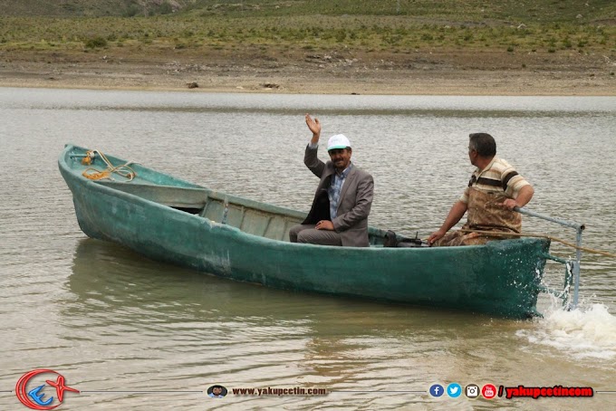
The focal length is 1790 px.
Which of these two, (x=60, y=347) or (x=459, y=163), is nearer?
(x=60, y=347)

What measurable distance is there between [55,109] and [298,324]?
39729mm

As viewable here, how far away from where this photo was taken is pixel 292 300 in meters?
15.4

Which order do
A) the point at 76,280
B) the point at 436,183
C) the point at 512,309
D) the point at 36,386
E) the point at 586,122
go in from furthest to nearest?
1. the point at 586,122
2. the point at 436,183
3. the point at 76,280
4. the point at 512,309
5. the point at 36,386

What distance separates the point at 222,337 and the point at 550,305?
324cm

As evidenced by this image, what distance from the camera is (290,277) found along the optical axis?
15.5 meters

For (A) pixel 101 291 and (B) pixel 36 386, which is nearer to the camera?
(B) pixel 36 386

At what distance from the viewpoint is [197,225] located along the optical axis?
16544 millimetres

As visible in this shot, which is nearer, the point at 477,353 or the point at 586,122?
the point at 477,353

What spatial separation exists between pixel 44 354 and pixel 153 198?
6769 millimetres

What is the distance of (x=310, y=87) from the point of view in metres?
64.0

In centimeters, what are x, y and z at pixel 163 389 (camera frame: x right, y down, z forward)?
(-93, 118, 1147)

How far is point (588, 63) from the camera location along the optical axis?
71.4 meters

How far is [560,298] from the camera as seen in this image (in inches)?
569

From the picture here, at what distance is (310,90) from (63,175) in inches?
1727

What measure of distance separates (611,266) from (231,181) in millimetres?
11115

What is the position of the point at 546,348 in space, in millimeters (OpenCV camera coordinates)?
(1746, 1050, 13074)

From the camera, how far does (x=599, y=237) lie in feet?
67.4

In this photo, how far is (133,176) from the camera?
2108cm

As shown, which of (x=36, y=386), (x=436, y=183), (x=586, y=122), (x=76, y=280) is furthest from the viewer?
(x=586, y=122)

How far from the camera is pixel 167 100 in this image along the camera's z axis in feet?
192

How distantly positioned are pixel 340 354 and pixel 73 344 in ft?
6.45

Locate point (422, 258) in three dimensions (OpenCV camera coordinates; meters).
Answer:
(0.90, 0.42, 14.02)
